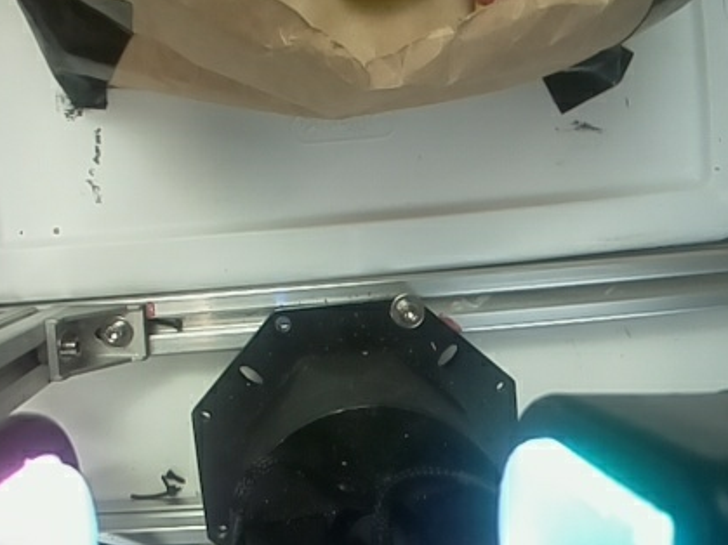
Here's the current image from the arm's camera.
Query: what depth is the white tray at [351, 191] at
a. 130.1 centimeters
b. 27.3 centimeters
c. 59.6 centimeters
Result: b
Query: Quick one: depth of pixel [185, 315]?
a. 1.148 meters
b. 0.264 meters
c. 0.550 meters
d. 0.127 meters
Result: b
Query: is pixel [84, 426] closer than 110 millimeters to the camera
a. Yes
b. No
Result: b
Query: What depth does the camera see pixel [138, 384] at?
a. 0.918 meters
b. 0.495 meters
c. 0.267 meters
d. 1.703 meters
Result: c
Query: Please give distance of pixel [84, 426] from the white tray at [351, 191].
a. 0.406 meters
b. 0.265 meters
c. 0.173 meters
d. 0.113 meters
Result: c
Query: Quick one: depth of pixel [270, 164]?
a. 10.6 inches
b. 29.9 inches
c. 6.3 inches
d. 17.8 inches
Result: a
